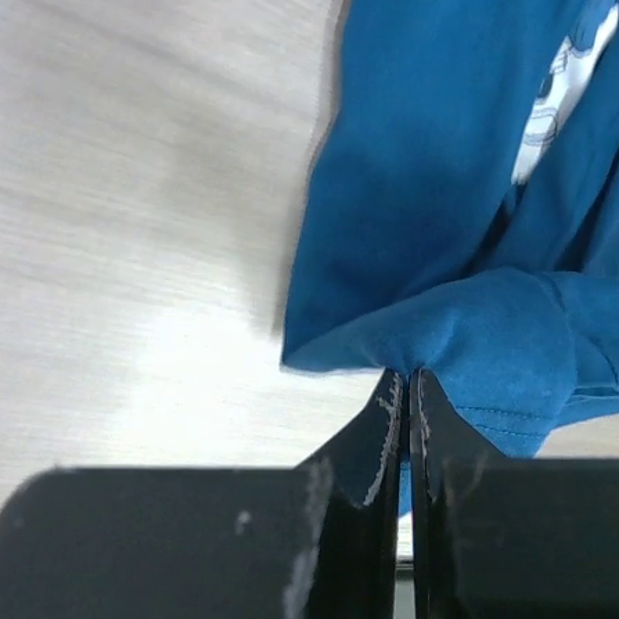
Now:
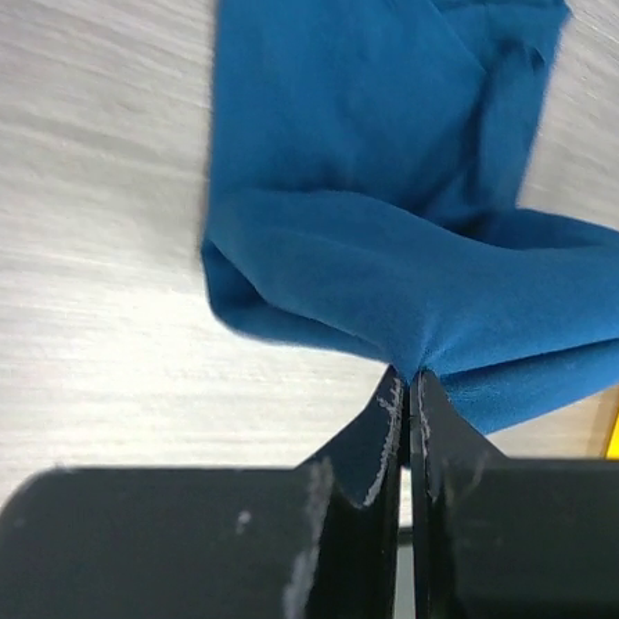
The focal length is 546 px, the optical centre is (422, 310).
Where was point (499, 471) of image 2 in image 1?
on the gripper
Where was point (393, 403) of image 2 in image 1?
on the gripper
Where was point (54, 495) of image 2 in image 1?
on the gripper
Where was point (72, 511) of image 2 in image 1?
on the gripper
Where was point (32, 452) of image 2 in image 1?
[99, 443]
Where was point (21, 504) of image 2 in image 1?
on the gripper
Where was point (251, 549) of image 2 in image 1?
on the gripper
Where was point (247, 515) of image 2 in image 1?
on the gripper
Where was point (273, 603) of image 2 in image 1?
on the gripper
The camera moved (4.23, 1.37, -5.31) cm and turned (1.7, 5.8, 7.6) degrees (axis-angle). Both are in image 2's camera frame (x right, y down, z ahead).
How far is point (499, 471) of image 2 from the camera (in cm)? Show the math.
In image 1: it moves with the camera, so can't triangulate
Estimated depth ≈ 3.5 cm
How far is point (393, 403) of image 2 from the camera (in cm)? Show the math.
In image 1: it moves with the camera, so can't triangulate
Estimated depth ≈ 11.3 cm
